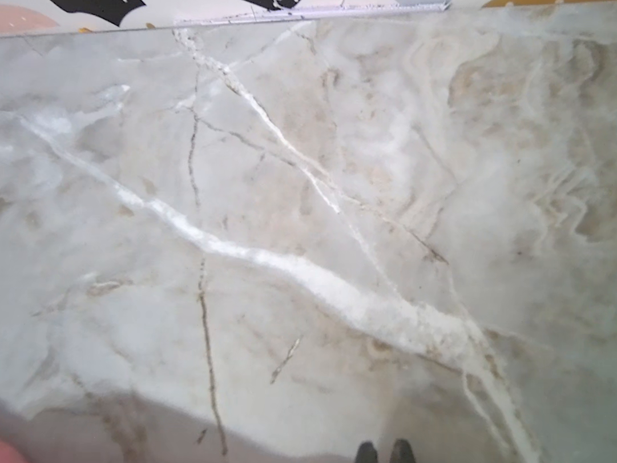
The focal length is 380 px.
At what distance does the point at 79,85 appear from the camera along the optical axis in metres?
0.202

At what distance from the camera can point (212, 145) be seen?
0.518 ft

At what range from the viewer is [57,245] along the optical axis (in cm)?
16.9

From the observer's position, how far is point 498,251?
0.101 m

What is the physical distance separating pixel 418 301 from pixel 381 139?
54 millimetres

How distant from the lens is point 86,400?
13.9 cm

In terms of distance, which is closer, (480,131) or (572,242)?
(572,242)

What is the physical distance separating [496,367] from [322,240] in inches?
2.47

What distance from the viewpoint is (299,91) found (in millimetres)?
151

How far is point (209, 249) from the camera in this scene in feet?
0.463

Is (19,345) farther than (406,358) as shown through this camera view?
Yes

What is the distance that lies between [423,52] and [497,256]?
0.077 metres

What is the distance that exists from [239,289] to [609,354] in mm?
108

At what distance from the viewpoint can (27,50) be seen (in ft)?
0.747

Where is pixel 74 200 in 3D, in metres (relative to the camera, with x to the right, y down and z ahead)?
(-0.089, -0.011, 0.175)

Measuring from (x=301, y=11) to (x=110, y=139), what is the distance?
0.330ft

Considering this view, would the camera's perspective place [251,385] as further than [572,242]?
Yes

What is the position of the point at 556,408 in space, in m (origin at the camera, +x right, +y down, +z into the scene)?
(0.061, 0.041, 0.083)

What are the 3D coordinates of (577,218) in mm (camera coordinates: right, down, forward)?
(76, -4, 95)

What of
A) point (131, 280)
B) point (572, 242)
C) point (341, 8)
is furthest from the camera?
point (341, 8)

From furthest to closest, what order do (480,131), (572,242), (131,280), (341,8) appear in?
(341,8), (131,280), (480,131), (572,242)

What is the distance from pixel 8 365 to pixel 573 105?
0.207 metres

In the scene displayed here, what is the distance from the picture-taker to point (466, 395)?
3.65 inches
